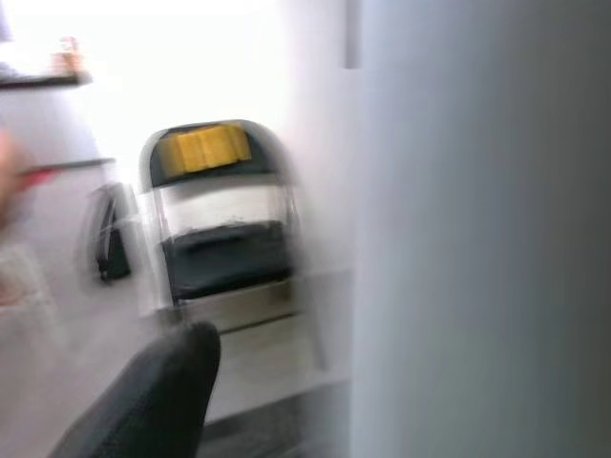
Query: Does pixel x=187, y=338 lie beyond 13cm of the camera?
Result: no
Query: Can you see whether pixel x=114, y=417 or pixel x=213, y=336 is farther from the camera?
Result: pixel x=213, y=336
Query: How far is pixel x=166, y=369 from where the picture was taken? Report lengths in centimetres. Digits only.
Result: 7.5
